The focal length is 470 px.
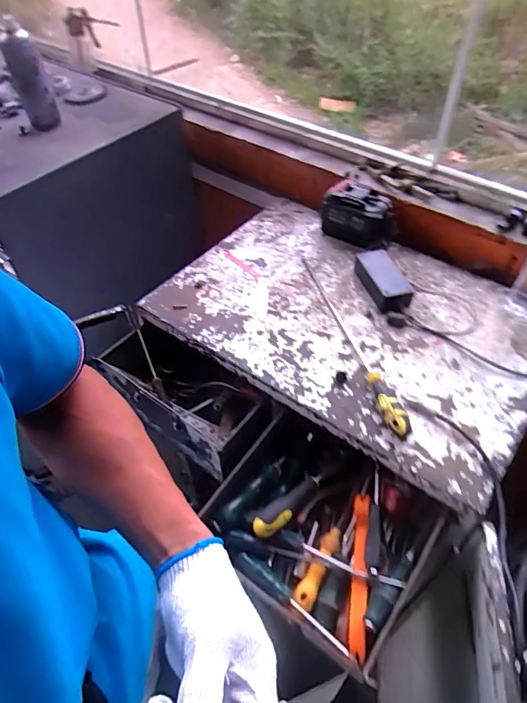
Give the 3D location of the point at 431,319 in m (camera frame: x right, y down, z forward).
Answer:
(0.267, -0.051, 0.746)

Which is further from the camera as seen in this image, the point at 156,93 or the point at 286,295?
the point at 156,93

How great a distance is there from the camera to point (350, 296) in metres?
0.785

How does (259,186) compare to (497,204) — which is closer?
(497,204)

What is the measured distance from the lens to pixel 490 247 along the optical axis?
79.6cm

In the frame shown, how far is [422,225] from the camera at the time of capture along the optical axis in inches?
32.42

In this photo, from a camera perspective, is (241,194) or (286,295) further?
(241,194)

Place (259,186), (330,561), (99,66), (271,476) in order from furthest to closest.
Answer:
(99,66)
(259,186)
(271,476)
(330,561)

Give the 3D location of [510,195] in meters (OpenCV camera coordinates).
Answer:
(0.424, -0.267, 0.807)

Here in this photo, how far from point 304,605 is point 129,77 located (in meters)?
1.123

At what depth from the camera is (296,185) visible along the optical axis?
0.938 metres

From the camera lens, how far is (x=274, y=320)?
29.35 inches

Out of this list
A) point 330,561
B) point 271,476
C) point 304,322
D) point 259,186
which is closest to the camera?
point 330,561

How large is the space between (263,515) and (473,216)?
61.7cm

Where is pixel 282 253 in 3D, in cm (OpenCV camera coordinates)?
(3.4, -17.9, 85.2)

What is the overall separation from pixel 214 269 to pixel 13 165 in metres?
0.443

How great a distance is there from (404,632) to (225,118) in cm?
115.7

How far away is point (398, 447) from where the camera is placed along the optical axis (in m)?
0.602

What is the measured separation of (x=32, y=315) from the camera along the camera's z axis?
0.347 meters

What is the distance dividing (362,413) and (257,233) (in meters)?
0.430

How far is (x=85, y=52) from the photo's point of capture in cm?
109.7

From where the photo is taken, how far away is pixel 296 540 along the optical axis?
626mm

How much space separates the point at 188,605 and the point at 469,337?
56.7 centimetres
